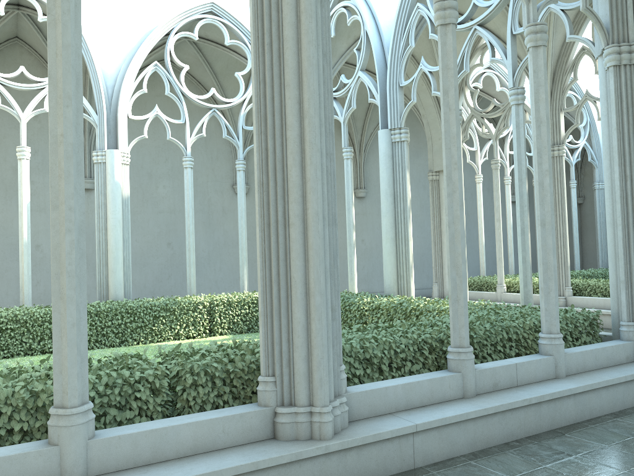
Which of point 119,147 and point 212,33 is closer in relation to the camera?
point 119,147

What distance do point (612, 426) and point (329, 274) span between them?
10.5 feet

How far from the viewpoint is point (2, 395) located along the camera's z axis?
3.57 metres

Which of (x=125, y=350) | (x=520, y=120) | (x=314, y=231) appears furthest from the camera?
(x=125, y=350)

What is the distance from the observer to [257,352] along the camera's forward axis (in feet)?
15.6

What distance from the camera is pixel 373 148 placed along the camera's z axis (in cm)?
2030

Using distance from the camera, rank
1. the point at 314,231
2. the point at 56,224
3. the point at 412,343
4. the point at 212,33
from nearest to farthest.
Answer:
the point at 56,224, the point at 314,231, the point at 412,343, the point at 212,33

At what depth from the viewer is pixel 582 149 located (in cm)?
2571

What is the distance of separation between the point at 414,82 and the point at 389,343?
6212 millimetres

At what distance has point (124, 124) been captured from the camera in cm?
1183

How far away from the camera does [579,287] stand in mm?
12847

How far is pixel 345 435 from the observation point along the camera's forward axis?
406cm

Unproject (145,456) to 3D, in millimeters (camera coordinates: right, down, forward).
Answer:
(-1122, 1430, 3598)

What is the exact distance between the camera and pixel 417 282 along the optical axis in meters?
21.0

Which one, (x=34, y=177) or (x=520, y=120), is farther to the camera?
(x=34, y=177)

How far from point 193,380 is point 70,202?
1630mm

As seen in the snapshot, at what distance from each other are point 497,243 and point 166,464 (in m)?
12.2

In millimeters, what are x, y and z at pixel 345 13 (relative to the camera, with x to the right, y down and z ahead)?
(665, -5294, 12952)

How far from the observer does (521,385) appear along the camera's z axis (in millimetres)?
5365

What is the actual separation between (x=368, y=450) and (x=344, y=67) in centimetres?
1467

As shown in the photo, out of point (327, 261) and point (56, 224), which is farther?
point (327, 261)

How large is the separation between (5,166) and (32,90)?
4256mm

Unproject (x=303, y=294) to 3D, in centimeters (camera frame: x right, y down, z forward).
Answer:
(-10, 42, 407)
